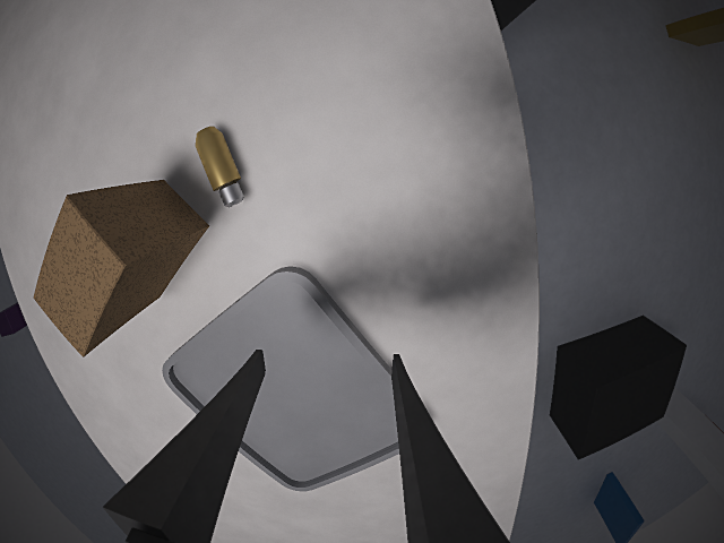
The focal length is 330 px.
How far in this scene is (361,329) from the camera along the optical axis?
23.6cm

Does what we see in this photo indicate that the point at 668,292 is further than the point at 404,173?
Yes

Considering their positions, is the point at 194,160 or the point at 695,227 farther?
the point at 695,227

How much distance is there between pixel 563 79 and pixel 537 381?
133.2 centimetres

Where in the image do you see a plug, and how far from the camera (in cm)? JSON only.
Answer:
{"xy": [218, 165], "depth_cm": 18.2}

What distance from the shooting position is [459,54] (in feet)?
0.583

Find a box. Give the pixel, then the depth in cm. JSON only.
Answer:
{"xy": [113, 257], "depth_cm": 12.0}

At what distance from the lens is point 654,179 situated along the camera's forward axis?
1.075 metres

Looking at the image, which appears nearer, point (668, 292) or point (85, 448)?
point (668, 292)

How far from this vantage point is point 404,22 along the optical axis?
0.562 ft

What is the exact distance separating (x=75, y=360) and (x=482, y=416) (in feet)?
1.357

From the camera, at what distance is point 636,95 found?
3.160 feet

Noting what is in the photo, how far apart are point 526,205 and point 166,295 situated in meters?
0.274

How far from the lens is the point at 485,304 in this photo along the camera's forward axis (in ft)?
0.756

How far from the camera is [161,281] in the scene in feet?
0.650

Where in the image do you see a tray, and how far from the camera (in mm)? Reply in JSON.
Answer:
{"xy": [304, 386], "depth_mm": 248}

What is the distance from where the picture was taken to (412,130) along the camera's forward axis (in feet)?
0.638

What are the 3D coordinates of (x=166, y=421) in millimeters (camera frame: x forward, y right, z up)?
(270, -195, -150)

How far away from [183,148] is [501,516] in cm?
52.1

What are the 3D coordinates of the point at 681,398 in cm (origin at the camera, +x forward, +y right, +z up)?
(133.6, 208.0, -82.8)
